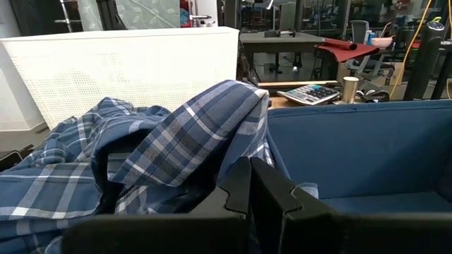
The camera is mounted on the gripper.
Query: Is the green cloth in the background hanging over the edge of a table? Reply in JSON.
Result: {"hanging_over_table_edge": true, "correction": "The cloth is red, not green."}
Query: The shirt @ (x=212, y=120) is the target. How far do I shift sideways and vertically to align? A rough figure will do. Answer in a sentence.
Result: Before approaching the shirt @ (x=212, y=120), the arm must first move 2 cm to the left and 2 cm up.
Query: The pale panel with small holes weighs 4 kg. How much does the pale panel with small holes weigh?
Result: 4 kg
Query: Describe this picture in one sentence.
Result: A crumpled blue and white plaid garment lies in front of a dark gripper, with a pale perforated panel behind it, a blue surface to the right and a cluttered workspace in the background.
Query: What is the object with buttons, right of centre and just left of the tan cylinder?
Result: It looks like a calculator.
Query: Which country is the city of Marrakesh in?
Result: Morocco
